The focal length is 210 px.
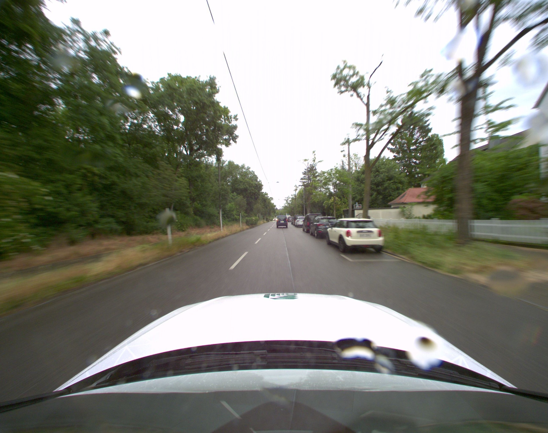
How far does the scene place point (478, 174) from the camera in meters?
10.1

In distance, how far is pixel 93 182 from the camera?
1389 centimetres

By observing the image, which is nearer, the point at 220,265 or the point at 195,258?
the point at 220,265

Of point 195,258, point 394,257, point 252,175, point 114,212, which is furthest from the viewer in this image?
point 252,175

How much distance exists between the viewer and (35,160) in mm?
10988

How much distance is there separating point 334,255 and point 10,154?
47.1 ft

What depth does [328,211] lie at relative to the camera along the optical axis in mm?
34913

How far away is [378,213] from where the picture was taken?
77.0ft

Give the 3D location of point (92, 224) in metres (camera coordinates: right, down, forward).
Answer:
(-12.56, 0.59, 13.93)

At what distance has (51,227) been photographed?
10.8 meters

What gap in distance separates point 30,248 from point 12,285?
25.8 ft

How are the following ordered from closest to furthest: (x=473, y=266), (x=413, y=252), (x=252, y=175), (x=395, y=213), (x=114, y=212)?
(x=473, y=266) < (x=413, y=252) < (x=114, y=212) < (x=395, y=213) < (x=252, y=175)

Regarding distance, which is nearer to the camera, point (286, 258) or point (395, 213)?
point (286, 258)

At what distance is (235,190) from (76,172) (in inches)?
2088

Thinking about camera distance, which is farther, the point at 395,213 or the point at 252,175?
the point at 252,175

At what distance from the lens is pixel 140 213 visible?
16.5 meters

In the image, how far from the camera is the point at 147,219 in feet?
69.1

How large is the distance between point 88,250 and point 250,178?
64.0m

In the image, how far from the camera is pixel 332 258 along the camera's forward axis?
7.32 meters

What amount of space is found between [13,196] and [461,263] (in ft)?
54.5

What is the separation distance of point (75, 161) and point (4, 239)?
302 inches

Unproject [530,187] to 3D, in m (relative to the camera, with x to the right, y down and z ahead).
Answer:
(9.12, -0.98, 7.42)

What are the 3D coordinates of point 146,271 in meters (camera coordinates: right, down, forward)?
(-4.13, 1.74, 6.44)
